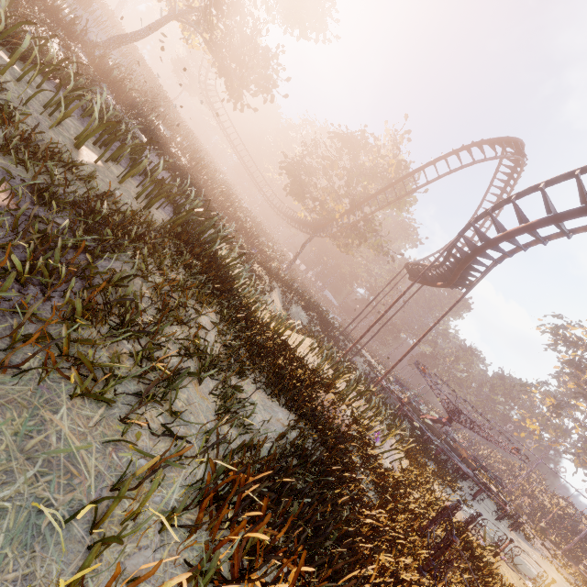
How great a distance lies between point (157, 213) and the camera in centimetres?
761

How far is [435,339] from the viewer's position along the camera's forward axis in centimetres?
7325

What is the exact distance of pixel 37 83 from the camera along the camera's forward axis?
6723mm

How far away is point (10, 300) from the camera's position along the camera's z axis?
2.05 metres

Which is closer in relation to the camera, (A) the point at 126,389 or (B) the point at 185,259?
(A) the point at 126,389

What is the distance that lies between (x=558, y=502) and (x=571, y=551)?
7979 millimetres

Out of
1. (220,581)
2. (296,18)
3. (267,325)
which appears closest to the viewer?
(220,581)

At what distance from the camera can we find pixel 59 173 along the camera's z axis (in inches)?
179

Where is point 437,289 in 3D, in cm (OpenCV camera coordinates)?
(3648, -104, 7412)

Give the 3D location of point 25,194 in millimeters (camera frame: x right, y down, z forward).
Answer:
(-3040, -1117, 3326)

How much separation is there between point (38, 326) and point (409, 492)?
11408 mm

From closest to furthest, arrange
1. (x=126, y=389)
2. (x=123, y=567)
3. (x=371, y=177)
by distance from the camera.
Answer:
1. (x=123, y=567)
2. (x=126, y=389)
3. (x=371, y=177)

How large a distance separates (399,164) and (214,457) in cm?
3378

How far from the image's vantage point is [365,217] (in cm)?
2917

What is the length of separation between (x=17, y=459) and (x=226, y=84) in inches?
1011

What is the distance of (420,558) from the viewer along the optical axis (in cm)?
697

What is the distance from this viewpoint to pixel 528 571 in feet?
43.6

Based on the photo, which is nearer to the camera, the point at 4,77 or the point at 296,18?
the point at 4,77

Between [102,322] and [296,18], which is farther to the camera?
[296,18]

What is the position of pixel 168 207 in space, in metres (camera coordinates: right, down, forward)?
(-3.91, -2.68, 9.16)

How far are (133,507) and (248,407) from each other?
3452 mm

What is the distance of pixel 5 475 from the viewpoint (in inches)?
53.7

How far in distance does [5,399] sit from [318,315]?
77.9 feet
